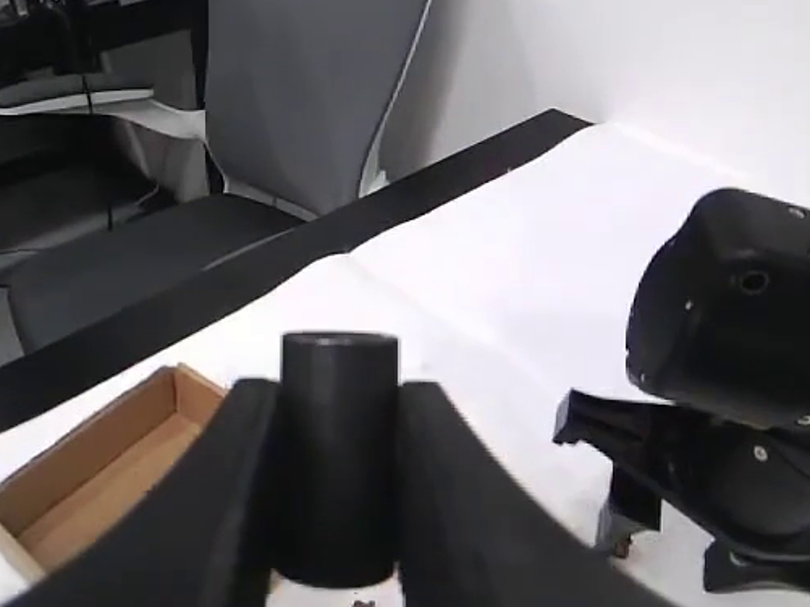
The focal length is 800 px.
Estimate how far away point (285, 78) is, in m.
1.145
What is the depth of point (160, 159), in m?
2.041
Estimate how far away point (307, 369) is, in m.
0.107
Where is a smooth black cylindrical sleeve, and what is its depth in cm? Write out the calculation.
Pixel: (335, 502)
Opposite edges: (332, 588), (335, 332)
Apparent size = √((335 − 332)² + (588 − 332)²) = 256 px
Physical size ≈ 3.3 cm
Distance = focal length × physical size ÷ apparent size = 800 × 3.3 ÷ 256 = 10.3 cm
